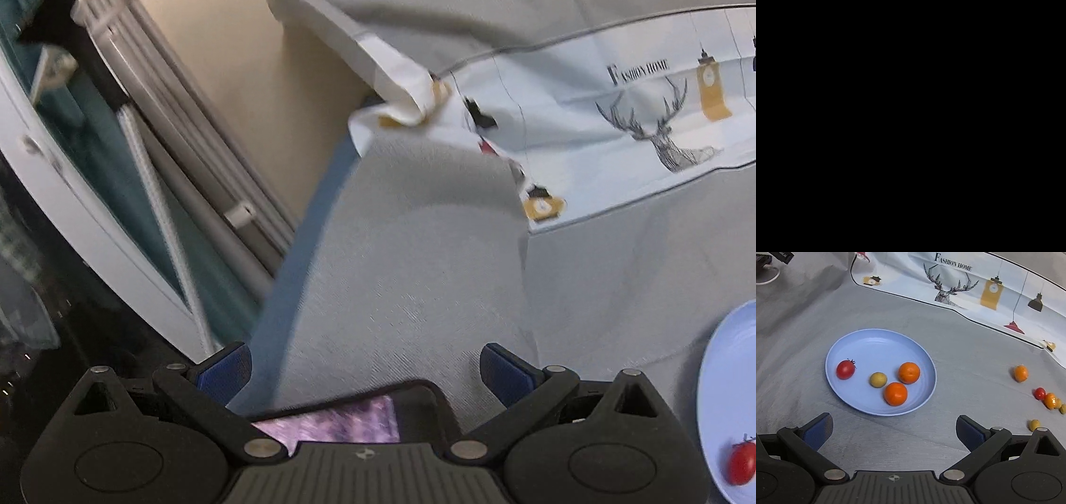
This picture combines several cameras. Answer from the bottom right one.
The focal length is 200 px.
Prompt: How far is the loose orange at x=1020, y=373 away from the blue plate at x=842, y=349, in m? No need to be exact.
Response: I get 0.40 meters.

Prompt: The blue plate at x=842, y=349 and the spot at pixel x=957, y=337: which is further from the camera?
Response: The spot at pixel x=957, y=337, by depth.

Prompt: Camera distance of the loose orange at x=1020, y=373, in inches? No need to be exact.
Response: It's roughly 17 inches from the lens.

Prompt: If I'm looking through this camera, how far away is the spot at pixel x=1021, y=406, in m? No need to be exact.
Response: That's 0.40 meters.

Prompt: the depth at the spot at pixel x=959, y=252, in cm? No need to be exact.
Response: The spot at pixel x=959, y=252 sits about 54 centimeters away.

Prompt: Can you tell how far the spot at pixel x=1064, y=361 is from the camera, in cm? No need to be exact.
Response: Approximately 55 centimeters.

